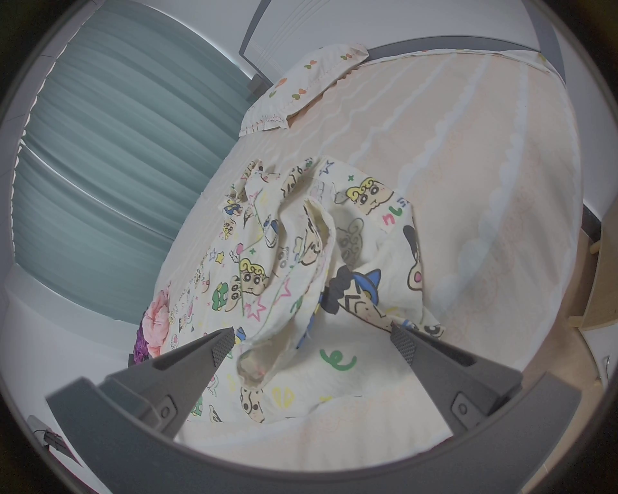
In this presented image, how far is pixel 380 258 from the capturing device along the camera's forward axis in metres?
0.102

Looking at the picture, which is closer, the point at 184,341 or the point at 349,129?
the point at 349,129

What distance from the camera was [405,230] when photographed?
0.104 meters

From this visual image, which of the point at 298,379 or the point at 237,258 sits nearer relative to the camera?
the point at 298,379

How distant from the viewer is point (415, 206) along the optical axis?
11.7cm

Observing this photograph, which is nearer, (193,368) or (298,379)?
(193,368)

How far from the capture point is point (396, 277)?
9.5 centimetres

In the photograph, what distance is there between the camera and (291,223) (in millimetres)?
188

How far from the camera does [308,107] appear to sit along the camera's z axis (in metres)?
0.381

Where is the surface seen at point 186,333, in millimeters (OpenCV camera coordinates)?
(-269, 189, 290)

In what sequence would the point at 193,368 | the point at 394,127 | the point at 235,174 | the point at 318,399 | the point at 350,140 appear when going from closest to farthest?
1. the point at 193,368
2. the point at 318,399
3. the point at 394,127
4. the point at 350,140
5. the point at 235,174

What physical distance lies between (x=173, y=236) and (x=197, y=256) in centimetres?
138.5

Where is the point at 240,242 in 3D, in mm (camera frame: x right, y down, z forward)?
(-119, -9, 277)

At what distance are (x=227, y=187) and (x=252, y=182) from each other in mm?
369

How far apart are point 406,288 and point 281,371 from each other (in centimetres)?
10.5

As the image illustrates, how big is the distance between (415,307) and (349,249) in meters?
0.069

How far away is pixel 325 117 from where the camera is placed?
0.952ft

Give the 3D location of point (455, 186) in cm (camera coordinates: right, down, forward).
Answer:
(11.8, -5.0, 10.2)

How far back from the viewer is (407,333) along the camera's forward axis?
0.069m

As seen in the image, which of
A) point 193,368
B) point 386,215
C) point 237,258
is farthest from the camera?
point 237,258

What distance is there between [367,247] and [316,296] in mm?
55

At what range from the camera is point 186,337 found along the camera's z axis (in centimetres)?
28.4

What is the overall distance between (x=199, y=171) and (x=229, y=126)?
0.478 m
